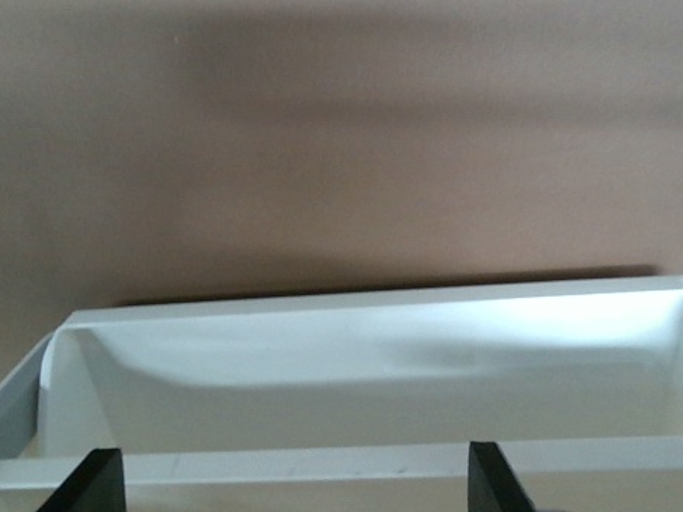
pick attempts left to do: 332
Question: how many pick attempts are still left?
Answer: there are 332 pick attempts left.

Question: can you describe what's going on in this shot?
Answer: a white, open tray or drawer-like container stretches across the lower part of the view, with light shining on its inner wall. behind it is a plain brownish surface with soft shadows, and two dark gripper fingers poke in from the bottom edge.

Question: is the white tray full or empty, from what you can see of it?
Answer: looks empty

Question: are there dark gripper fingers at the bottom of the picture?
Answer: yes, two of them

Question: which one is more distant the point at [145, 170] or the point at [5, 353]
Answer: the point at [5, 353]

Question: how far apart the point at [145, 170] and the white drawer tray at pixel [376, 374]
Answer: approx. 12.5 cm

